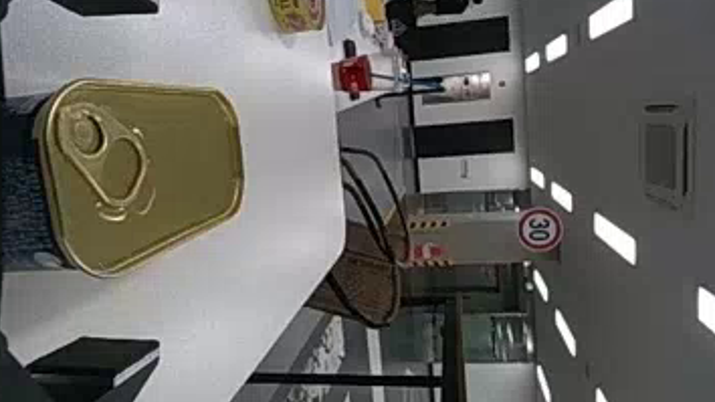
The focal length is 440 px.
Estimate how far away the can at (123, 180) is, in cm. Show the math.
True size ≈ 5.7 cm
Edge pixels: (123, 83), (123, 273)
Size in the image = 273 - 83 = 190 px
Depth = focal length × true size / size in the image = 440 × 5.7 / 190 = 13.2 cm
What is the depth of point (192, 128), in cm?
17.0
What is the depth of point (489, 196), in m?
9.163
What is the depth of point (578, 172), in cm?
609.3
